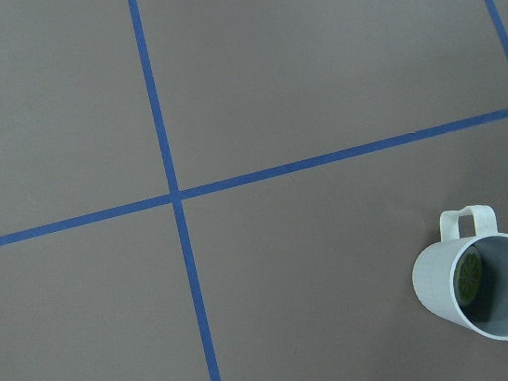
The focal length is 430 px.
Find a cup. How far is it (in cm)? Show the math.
Position in the image: (503, 312)
Edge pixels: (463, 325), (504, 233)
Apparent size = √((504 - 463)² + (325 - 233)²) = 101 px
Real size ≈ 8.5 cm
Depth = focal length × real size / apparent size = 430 × 8.5 / 101 = 36.2 cm
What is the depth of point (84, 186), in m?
0.475
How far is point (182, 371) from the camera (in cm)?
43.6
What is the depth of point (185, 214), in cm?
46.6
